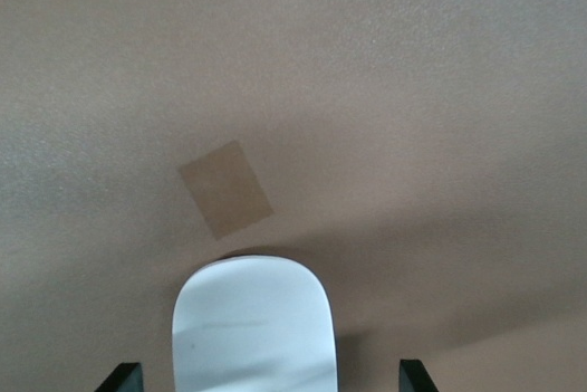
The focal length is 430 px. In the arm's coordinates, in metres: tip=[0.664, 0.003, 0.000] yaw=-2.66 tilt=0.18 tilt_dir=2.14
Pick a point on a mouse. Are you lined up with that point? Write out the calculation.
Mouse: pixel (257, 364)
Where the gripper would land: (273, 369)
Offset right in the image ≈ -0.005 m
Offset up in the image ≈ 0.007 m
Image right, in the arm's axes = (cos(yaw), sin(yaw)) = (cos(-2.66), sin(-2.66)) = (-0.886, -0.463)
Image up, in the arm's axes = (-sin(yaw), cos(yaw)) = (0.463, -0.886)
Move = offset right × image right + offset up × image up = -0.005 × (-0.886, -0.463) + 0.007 × (0.463, -0.886) = (0.008, -0.004) m
Goal = tip + move = (0.664, 0.003) + (0.008, -0.004) = (0.672, -0.001) m
Length of the move = √(0.008² + (-0.004)²) = 0.009 m
Lined up (within 0.02 m)? 0.009 < 0.02, so yes
